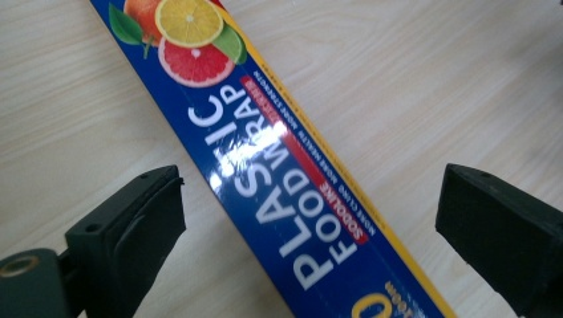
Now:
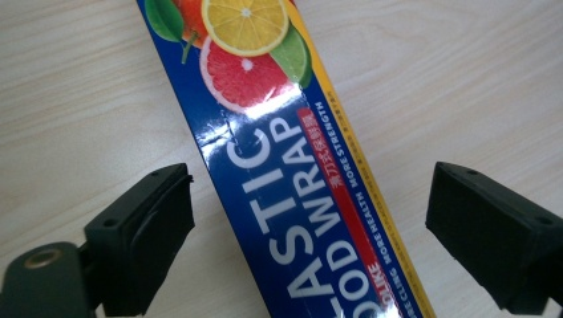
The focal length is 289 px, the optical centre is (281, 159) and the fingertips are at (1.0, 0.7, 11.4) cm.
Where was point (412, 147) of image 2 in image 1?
[351, 121]
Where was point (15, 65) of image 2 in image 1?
out of view
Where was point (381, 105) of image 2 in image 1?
[319, 92]
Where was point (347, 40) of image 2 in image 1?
[280, 49]
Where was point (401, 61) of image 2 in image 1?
[327, 58]
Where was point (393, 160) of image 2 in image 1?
[338, 135]
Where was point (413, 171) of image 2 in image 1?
[357, 140]
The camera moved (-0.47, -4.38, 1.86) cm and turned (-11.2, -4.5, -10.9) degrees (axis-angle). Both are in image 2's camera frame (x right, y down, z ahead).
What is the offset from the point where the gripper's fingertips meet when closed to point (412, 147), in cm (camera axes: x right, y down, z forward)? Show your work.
Match in image 1: (351, 121)
Lens distortion: small
Without the rotation = (351, 121) rotated by (11.2, 4.5, 10.9) degrees = (391, 77)
Shift in y = 77 - 147 = -70 px
Pixels from centre = 77 - 159 = -82 px
Depth = (focal length * move down - pixels from centre * move ahead) / shift = (289 * (-4.38) - (-82) * 1.86) / (-70) = (-1265.82 - (-152.52)) / (-70) = -1113.3 / (-70) = 15.9 cm
Right of the camera = (x - centre x) * depth / focal length = (412 - 281) * 15.9 / 289 = 7.2 cm
Down from the camera = (y - centre y) * depth / focal length = (147 - 159) * 15.9 / 289 = -0.7 cm
From the fingertips = (right, down, depth) - fingertips = (7.2, -0.7, 15.9) - (1.0, 0.7, 11.4) = (6.2, -1.4, 4.5) cm
Between the fingers? no
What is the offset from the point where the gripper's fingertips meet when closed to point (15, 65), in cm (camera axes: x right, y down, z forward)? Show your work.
Match in image 1: out of view, so can't triangulate
Estimated depth ≈ 13.7 cm
Right of the camera = (x - centre x) * depth / focal length = (15 - 281) * 13.7 / 289 = -12.6 cm
Down from the camera = (y - centre y) * depth / focal length = (65 - 159) * 13.7 / 289 = -4.5 cm
From the fingertips = (right, down, depth) - fingertips = (-12.6, -4.5, 13.7) - (1.0, 0.7, 11.4) = (-13.6, -5.2, 2.3) cm
Between the fingers? no
